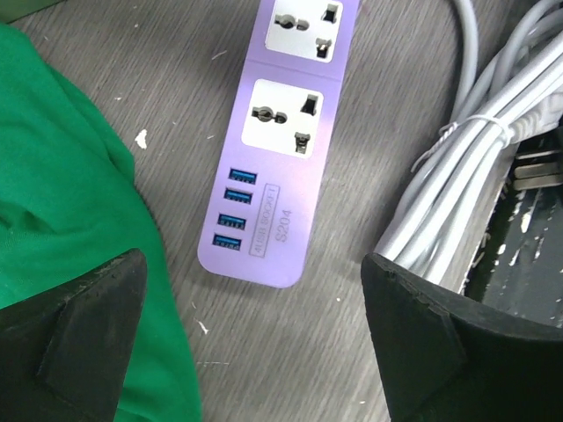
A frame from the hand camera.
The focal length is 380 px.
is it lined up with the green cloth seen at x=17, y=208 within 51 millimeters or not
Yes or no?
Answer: no
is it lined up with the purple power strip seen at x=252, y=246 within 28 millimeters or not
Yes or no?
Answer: yes
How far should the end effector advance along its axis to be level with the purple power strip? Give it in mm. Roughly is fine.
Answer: 16
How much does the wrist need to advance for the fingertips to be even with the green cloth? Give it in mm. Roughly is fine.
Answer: 26
